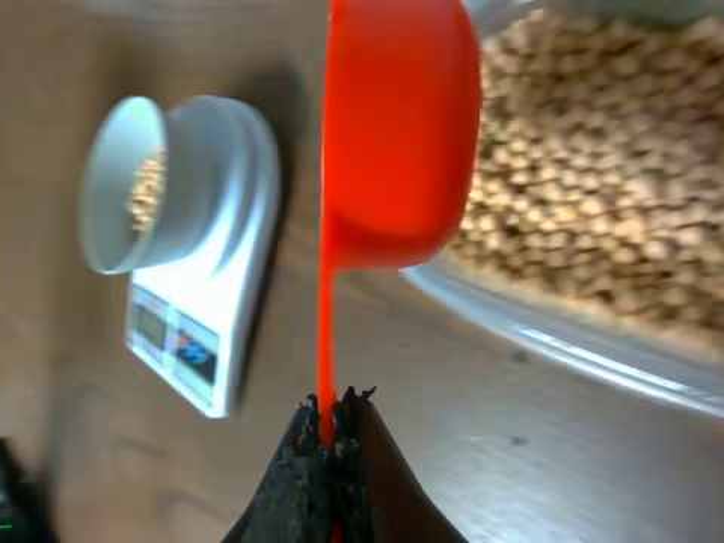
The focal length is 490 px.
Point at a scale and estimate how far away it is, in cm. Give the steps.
Position in the image: (193, 294)
Endpoints: (188, 101), (216, 416)
Apparent size = sqrt((216 - 188)**2 + (416 - 101)**2) = 316 px
Physical size ~ 23.1 cm
Depth = focal length * physical size / apparent size = 490 * 23.1 / 316 = 35.8 cm
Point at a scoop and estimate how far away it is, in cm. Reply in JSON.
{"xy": [401, 104], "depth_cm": 8.7}
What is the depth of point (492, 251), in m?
0.178
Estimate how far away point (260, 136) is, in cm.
33.2
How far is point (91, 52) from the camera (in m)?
0.649
